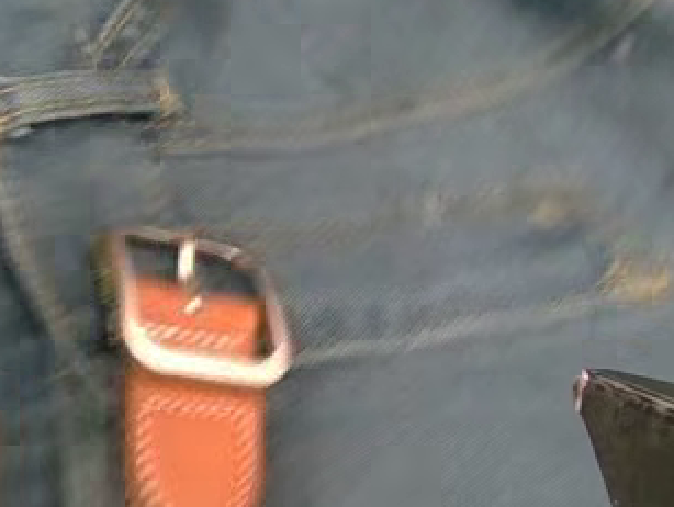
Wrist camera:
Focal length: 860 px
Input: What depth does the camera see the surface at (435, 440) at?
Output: about 209 millimeters
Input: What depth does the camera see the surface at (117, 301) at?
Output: about 176 millimeters
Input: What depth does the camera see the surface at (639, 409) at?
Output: about 92 millimeters
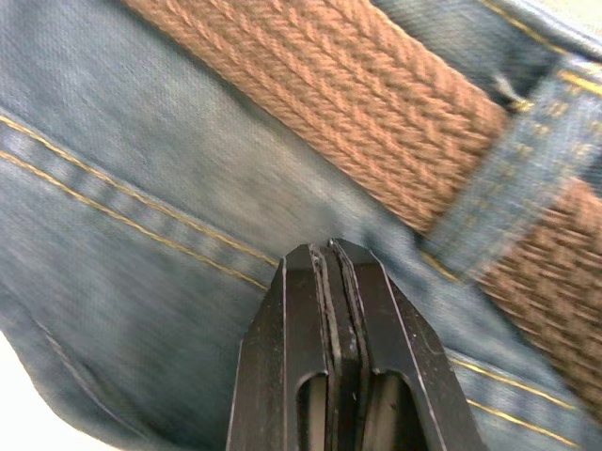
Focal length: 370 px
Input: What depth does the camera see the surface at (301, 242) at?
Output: about 98 millimeters
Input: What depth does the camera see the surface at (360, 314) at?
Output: about 65 millimeters
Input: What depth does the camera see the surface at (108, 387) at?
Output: about 101 millimeters
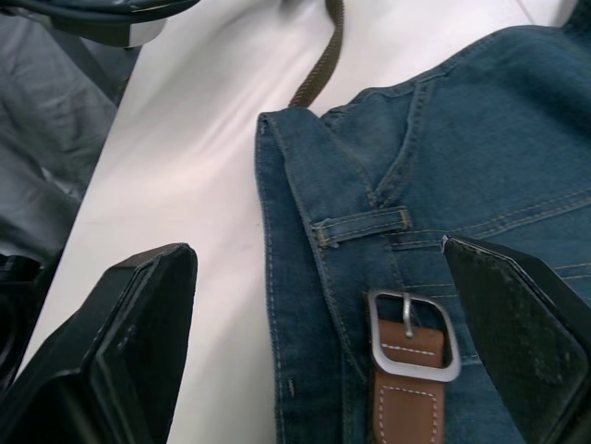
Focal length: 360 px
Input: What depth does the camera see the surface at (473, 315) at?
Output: about 88 millimeters
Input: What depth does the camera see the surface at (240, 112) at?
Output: about 300 millimeters
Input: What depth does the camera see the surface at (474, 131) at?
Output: about 238 millimeters
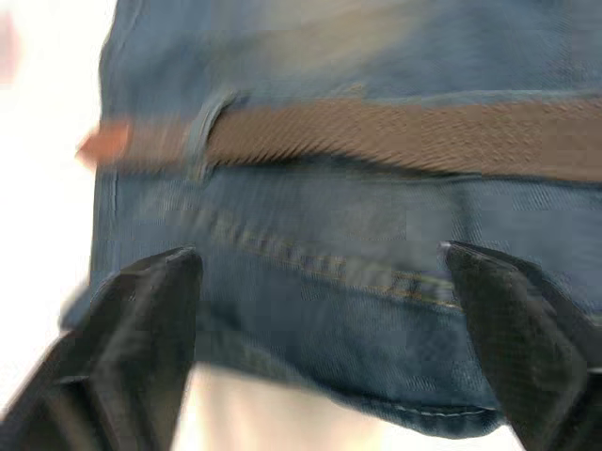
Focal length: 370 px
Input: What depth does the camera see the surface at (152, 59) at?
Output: about 234 millimeters
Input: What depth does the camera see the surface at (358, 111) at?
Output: about 160 millimeters
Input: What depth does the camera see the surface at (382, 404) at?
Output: about 126 millimeters
